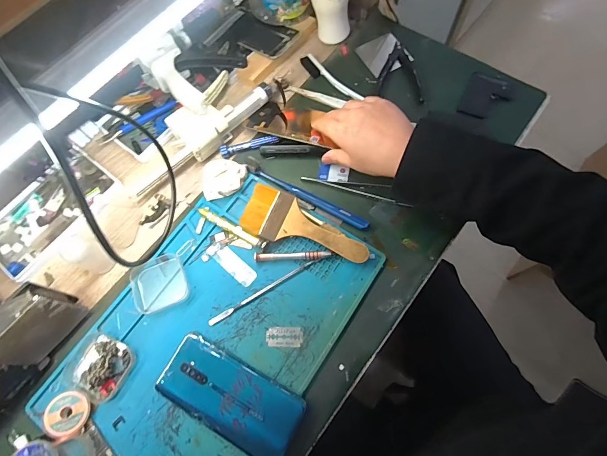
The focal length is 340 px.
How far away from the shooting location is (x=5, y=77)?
13.2 cm

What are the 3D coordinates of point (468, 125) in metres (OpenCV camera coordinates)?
(0.229, -0.143, 0.480)

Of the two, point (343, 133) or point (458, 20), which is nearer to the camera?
point (343, 133)

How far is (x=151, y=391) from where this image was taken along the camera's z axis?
1.274 ft

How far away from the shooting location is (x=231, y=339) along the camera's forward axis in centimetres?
40.2

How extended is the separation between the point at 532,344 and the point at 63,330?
1231 millimetres

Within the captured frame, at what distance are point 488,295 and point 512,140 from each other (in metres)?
0.850

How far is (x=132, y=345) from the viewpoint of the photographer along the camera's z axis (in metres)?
0.404

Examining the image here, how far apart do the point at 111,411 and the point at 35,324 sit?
0.125 metres

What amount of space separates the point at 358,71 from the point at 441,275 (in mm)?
422

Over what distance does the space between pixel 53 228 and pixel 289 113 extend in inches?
16.98

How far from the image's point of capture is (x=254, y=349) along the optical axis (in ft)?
1.301

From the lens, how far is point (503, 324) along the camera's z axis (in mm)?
1134

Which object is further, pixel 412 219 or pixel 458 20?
pixel 458 20

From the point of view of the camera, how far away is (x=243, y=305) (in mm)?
413

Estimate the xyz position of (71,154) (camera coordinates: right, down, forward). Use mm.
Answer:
(-329, -104, 488)

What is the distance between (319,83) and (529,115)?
11.79 inches

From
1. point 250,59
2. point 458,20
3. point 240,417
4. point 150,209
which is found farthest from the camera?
point 458,20

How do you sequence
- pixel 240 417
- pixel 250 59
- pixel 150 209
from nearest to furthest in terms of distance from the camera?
1. pixel 240 417
2. pixel 150 209
3. pixel 250 59

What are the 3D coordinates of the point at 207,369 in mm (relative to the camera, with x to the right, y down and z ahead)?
(-108, 158, 386)

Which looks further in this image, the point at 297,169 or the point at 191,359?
the point at 297,169

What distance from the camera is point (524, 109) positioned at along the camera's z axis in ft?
1.563

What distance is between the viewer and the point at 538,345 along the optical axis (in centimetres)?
106.6
